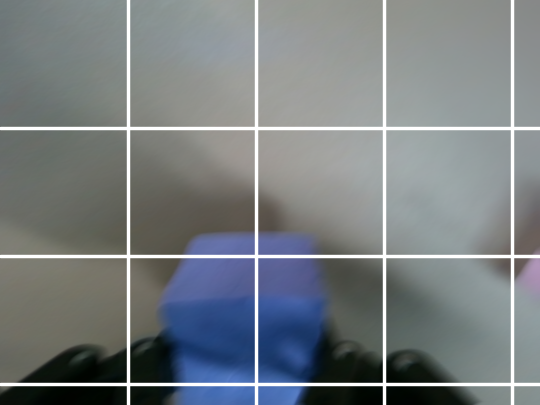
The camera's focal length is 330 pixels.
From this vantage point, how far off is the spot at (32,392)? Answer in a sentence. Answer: The camera is separated from the spot at (32,392) by 9 cm.
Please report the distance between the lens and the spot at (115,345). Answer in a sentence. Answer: Along the camera's viewing axis, the spot at (115,345) is 22 cm out.
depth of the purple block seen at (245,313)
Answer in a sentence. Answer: The image puts the purple block seen at (245,313) at a depth of 12 cm.
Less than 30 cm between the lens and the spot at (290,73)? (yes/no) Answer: yes
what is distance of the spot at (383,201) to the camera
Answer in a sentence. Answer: The estimated depth of the spot at (383,201) from the camera is 20 cm.
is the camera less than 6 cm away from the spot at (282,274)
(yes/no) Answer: no
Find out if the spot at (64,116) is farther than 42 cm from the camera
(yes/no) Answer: no
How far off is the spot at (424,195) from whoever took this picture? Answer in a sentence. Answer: From the lens, the spot at (424,195) is about 20 cm away.
